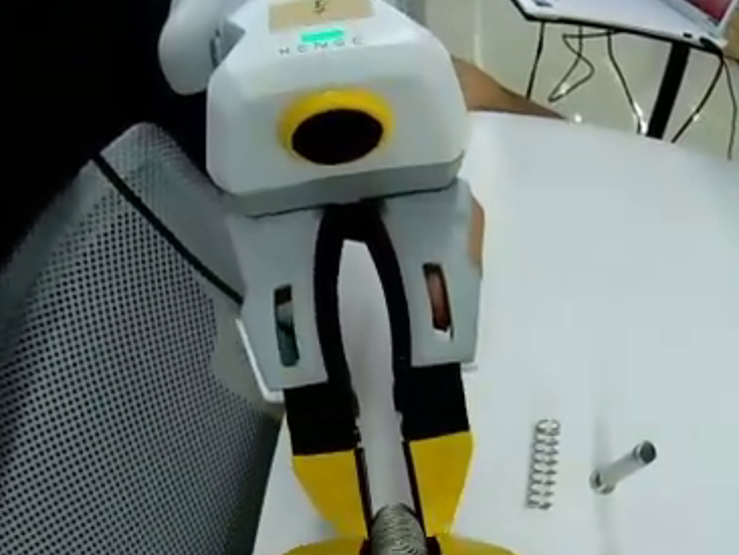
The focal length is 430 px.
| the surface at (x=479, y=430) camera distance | 23.6 cm |
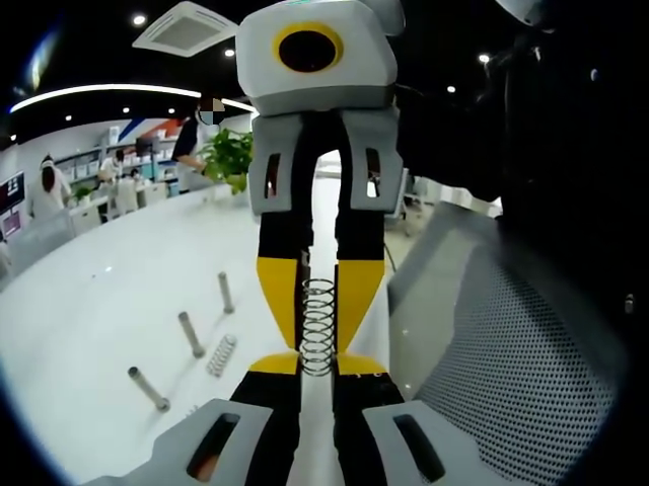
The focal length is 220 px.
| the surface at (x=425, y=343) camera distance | 21.2 cm |
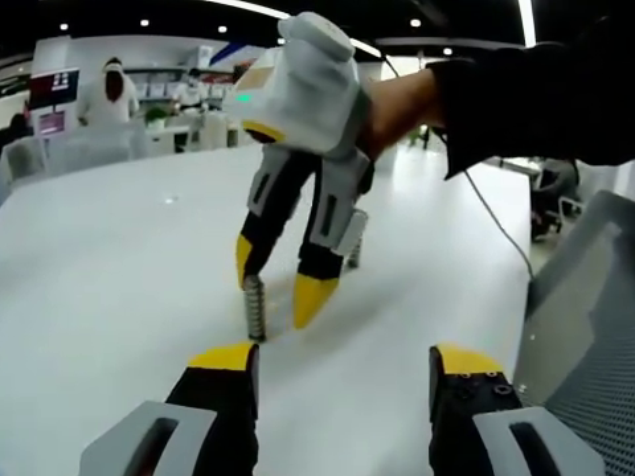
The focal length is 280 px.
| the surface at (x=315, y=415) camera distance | 15.6 cm |
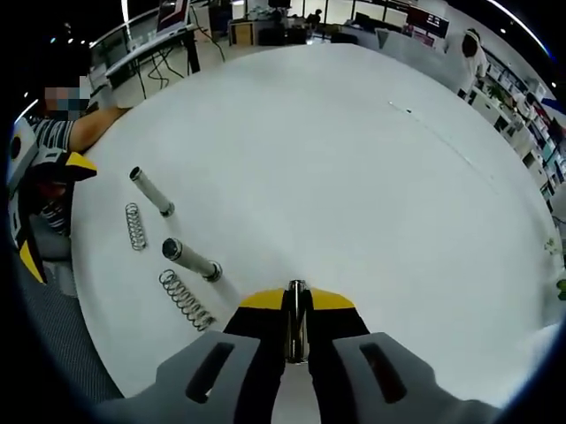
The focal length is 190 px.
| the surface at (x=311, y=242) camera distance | 14.3 cm |
